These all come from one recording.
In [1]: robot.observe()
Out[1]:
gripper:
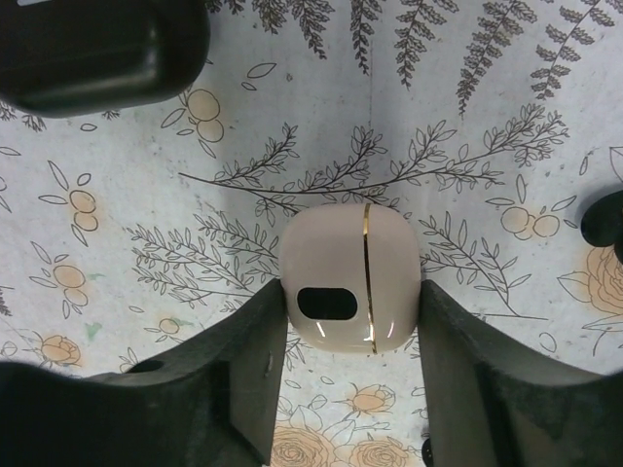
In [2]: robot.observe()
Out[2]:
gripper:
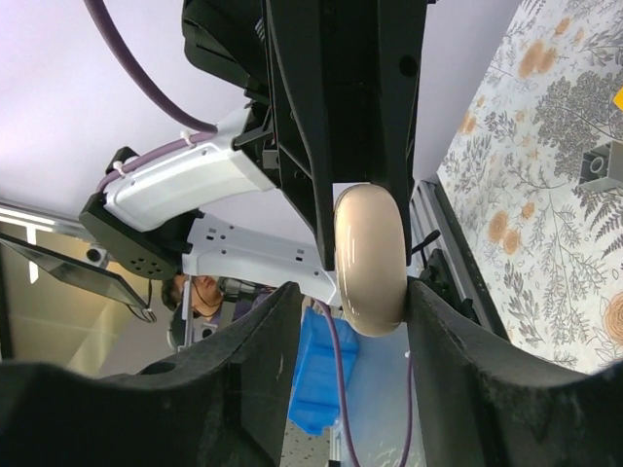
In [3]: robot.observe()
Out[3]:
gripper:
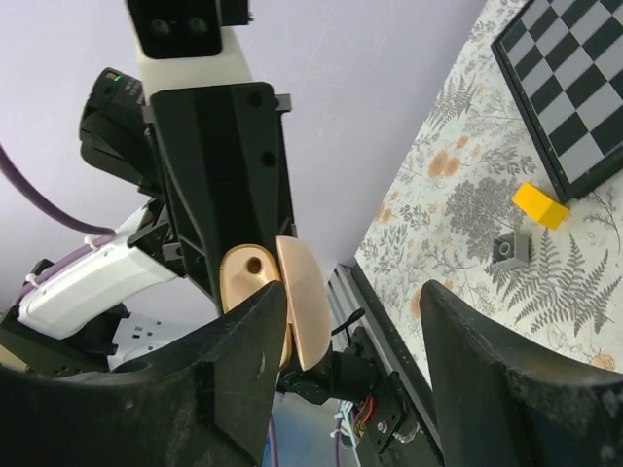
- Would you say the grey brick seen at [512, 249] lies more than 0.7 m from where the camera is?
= no
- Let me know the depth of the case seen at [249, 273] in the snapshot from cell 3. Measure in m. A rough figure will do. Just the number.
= 0.17
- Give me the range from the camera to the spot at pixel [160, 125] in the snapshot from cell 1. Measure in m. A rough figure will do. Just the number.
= 0.14
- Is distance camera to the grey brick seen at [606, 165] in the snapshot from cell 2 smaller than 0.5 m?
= yes
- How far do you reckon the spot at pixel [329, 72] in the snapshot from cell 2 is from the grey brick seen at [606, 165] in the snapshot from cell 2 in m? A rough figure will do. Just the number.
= 0.26
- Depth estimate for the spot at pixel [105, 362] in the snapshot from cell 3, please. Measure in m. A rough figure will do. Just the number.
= 0.50
